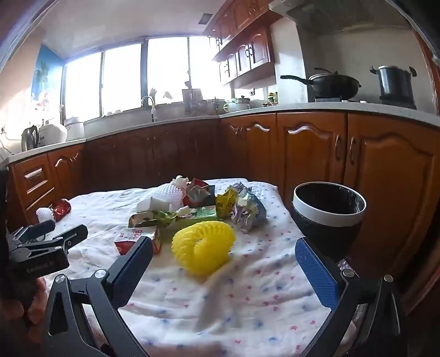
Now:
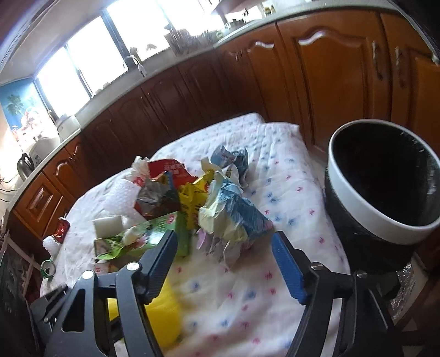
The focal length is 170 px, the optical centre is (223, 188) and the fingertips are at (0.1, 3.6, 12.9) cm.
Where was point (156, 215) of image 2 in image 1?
[198, 206]
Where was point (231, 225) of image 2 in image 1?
[253, 204]
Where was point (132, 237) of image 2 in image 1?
[185, 212]
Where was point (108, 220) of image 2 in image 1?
[161, 201]
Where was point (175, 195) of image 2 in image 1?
[213, 198]
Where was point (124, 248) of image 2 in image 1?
[175, 218]
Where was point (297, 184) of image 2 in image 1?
[276, 205]
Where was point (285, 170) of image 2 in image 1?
[270, 201]
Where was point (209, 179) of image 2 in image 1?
[235, 193]
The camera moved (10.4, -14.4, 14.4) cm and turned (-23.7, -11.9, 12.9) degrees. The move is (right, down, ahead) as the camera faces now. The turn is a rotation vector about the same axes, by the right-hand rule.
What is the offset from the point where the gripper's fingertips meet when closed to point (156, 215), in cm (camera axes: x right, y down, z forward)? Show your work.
Match in image 1: (198, 206)
Lens distortion: small
Without the rotation = (198, 206) rotated by (23.7, 11.9, -12.9) degrees = (230, 136)
Shift in y = 136 − 215 = -79 px
Pixels from centre = 136 − 188 = -52 px
Depth = (focal length × move down − pixels from centre × move ahead) / shift = (170 × (-14.4) − (-52) × 14.4) / (-79) = (-2448 − (-748.8)) / (-79) = -1699.2 / (-79) = 21.5 cm
Right of the camera ≈ -8.9 cm
Down from the camera ≈ 3.7 cm
From the fingertips = (right, down, depth) − fingertips = (-8.9, 3.7, 21.5) − (0.1, 3.6, 12.9) = (-9.0, 0.1, 8.6) cm
Is that point where the fingertips would close? no
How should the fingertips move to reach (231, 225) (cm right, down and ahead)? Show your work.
Match in image 1: (253, 204)
Lens distortion: small
Without the rotation = (253, 204) rotated by (23.7, 11.9, -12.9) degrees = (289, 118)
Shift in y = 118 − 225 = -107 px
Pixels from centre = 118 − 188 = -70 px
Depth = (focal length × move down − pixels from centre × move ahead) / shift = (170 × (-14.4) − (-70) × 14.4) / (-107) = (-2448 − (-1008)) / (-107) = -1440 / (-107) = 13.5 cm
Right of the camera = (x − centre x) × depth / focal length = (231 − 223) × 13.5 / 170 = 0.6 cm
Down from the camera = (y − centre y) × depth / focal length = (225 − 188) × 13.5 / 170 = 2.9 cm
From the fingertips = (right, down, depth) − fingertips = (0.6, 2.9, 13.5) − (0.1, 3.6, 12.9) = (0.5, -0.7, 0.6) cm
Is that point where the fingertips would close? maybe
